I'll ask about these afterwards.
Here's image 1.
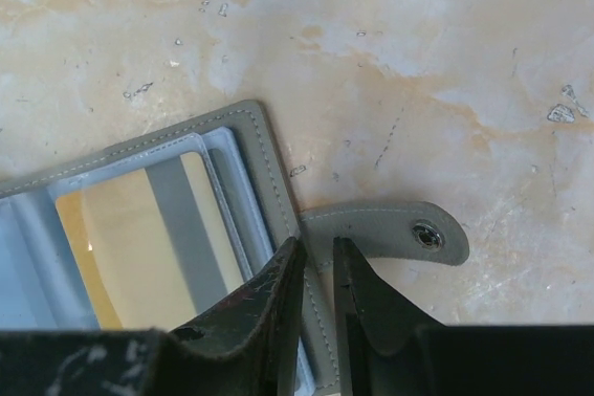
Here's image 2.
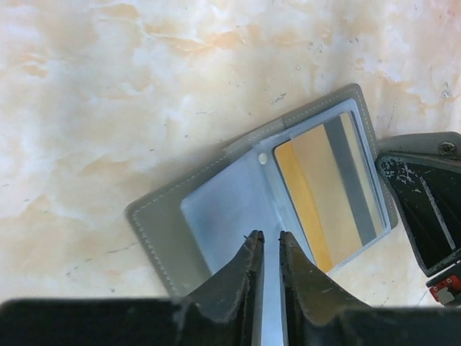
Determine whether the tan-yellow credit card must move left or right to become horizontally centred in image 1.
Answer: Right.
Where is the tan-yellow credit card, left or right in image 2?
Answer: Right.
